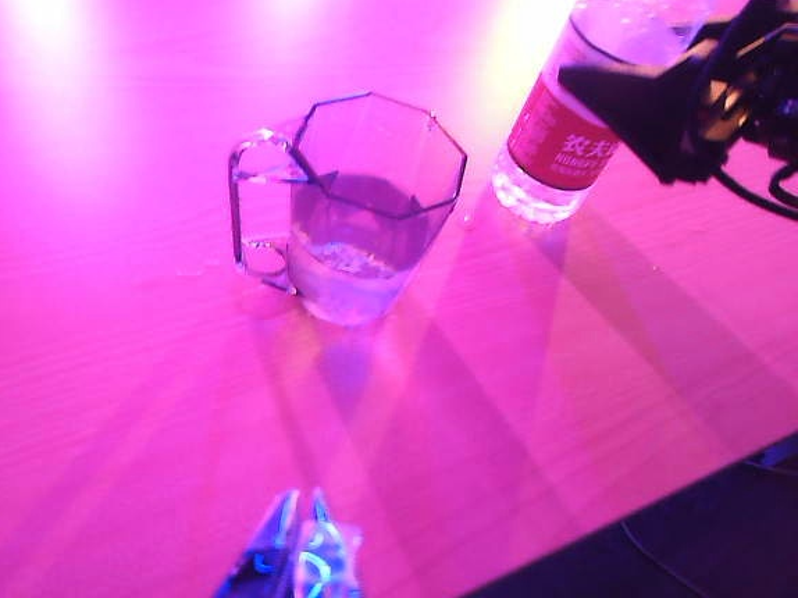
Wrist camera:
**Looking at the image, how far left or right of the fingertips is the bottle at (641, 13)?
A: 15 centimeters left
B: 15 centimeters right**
B: 15 centimeters right

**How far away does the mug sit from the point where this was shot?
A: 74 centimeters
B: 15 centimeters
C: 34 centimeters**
C: 34 centimeters

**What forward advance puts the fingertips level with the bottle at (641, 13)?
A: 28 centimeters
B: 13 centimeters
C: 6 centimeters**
A: 28 centimeters

